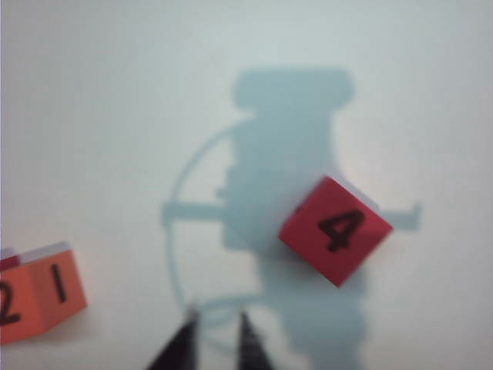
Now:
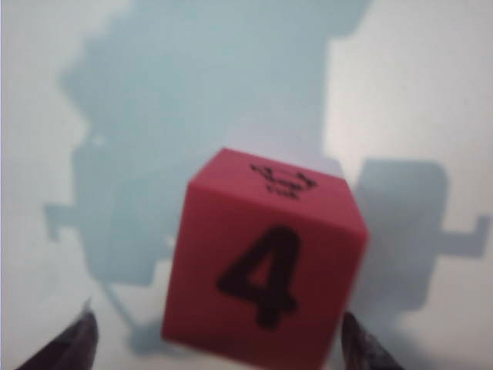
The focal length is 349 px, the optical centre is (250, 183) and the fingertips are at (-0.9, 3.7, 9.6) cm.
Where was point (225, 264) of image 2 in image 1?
[327, 216]
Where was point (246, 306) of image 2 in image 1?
[326, 238]
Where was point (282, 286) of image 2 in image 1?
[347, 235]
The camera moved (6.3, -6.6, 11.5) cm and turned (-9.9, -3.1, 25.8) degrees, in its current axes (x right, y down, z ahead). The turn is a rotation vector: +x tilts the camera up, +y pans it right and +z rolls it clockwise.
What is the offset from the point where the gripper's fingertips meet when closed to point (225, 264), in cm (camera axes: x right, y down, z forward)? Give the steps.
In image 1: (327, 216)
Lens distortion: small
Corrected for the turn = (327, 216) rotated by (9.9, 3.1, -25.8) degrees = (340, 116)
Shift in y = 116 − 264 = -148 px
Pixels from centre = 116 − 183 = -67 px
Depth = (focal length × move down − pixels from centre × move ahead) / shift = (349 × (-6.6) − (-67) × 11.5) / (-148) = (-2303.4 − (-770.5)) / (-148) = -1532.9 / (-148) = 10.4 cm
Right of the camera = (x − centre x) × depth / focal length = (225 − 250) × 10.4 / 349 = -0.7 cm
Down from the camera = (y − centre y) × depth / focal length = (264 − 183) × 10.4 / 349 = 2.4 cm
From the fingertips = (right, down, depth) − fingertips = (-0.7, 2.4, 10.4) − (-0.9, 3.7, 9.6) = (0.2, -1.3, 0.8) cm
Between the fingers? maybe
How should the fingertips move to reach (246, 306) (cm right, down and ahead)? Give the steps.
In image 1: (326, 238)
Lens distortion: small
Corrected for the turn = (326, 238) rotated by (9.9, 3.1, -25.8) degrees = (348, 137)
Shift in y = 137 − 306 = -169 px
Pixels from centre = 137 − 183 = -46 px
Depth = (focal length × move down − pixels from centre × move ahead) / shift = (349 × (-6.6) − (-46) × 11.5) / (-169) = (-2303.4 − (-529)) / (-169) = -1774.4 / (-169) = 10.5 cm
Right of the camera = (x − centre x) × depth / focal length = (246 − 250) × 10.5 / 349 = -0.1 cm
Down from the camera = (y − centre y) × depth / focal length = (306 − 183) × 10.5 / 349 = 3.7 cm
From the fingertips = (right, down, depth) − fingertips = (-0.1, 3.7, 10.5) − (-0.9, 3.7, 9.6) = (0.8, 0.0, 0.9) cm
Between the fingers? maybe
